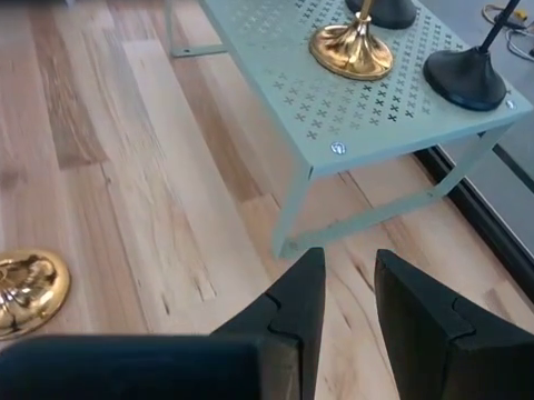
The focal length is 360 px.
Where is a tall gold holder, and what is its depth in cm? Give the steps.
Location: (16, 288)
Edge pixels: (3, 339), (16, 250)
Apparent size = √((16 - 3)² + (339 - 250)²) = 90 px
Physical size ≈ 6.4 cm
Depth = focal length · physical size / apparent size = 360 · 6.4 / 90 = 25.6 cm
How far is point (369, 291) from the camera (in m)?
0.32
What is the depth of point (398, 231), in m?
0.36
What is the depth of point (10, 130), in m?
0.33
